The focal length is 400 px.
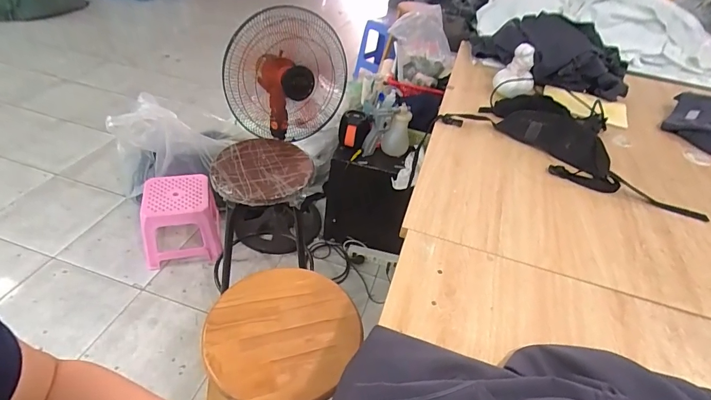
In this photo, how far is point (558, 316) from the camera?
2.002 ft

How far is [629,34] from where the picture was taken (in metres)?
1.512

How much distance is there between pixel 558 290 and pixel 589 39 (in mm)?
934

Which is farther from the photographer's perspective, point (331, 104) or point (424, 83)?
point (424, 83)

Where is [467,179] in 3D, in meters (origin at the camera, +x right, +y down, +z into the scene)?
(0.245, -0.045, 0.869)

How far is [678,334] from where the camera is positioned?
0.615 metres

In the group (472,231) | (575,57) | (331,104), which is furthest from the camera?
(331,104)

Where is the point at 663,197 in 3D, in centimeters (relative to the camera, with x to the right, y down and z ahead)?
(68.8, -0.5, 88.6)

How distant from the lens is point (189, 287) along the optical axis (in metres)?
1.495

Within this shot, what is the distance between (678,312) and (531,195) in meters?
0.316

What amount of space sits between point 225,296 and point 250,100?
1.093 m

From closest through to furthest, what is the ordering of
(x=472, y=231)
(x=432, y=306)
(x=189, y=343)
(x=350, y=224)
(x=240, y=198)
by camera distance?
(x=432, y=306) < (x=472, y=231) < (x=240, y=198) < (x=189, y=343) < (x=350, y=224)

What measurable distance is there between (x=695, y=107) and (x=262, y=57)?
4.365ft

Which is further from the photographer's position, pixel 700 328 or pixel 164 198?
pixel 164 198

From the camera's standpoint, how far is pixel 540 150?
0.980 meters

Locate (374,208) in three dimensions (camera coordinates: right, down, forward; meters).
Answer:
(0.077, 0.036, 1.575)

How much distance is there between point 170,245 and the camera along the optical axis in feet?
5.237

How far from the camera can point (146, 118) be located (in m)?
1.546

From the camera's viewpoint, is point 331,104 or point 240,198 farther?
point 331,104

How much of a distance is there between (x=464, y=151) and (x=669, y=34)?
4.028 ft

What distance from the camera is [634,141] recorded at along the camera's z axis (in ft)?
3.503

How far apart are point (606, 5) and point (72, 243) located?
7.612 ft

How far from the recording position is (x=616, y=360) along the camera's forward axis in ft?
1.785
